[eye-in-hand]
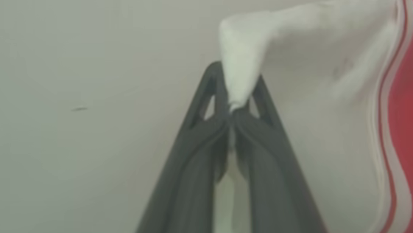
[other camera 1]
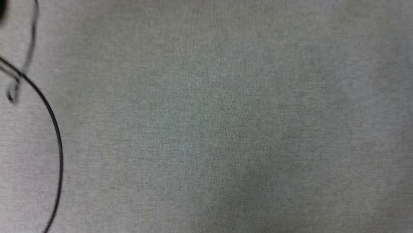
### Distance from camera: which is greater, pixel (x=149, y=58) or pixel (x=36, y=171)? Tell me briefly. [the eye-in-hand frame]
Pixel (x=36, y=171) is further.

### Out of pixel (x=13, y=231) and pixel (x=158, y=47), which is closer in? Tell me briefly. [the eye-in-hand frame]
I'd say pixel (x=158, y=47).

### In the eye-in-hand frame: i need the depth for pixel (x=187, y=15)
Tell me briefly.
About 12.3 inches from the camera.

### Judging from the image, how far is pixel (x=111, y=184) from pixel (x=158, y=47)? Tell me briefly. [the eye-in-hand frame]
They're about 6.2 inches apart.

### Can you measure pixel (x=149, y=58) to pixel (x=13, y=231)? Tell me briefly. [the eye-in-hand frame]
Approximately 9.6 inches.

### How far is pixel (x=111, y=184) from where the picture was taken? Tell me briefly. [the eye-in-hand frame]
15.7 inches or so.

